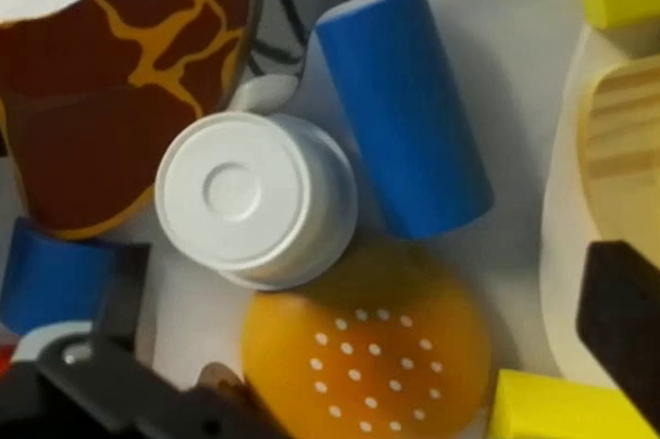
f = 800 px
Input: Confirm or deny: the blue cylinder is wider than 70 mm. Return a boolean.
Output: false
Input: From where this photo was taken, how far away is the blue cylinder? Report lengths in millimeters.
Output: 199 mm
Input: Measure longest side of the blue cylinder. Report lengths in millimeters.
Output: 60 mm
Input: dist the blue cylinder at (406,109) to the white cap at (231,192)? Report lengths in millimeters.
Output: 50 mm
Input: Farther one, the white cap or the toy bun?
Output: the toy bun
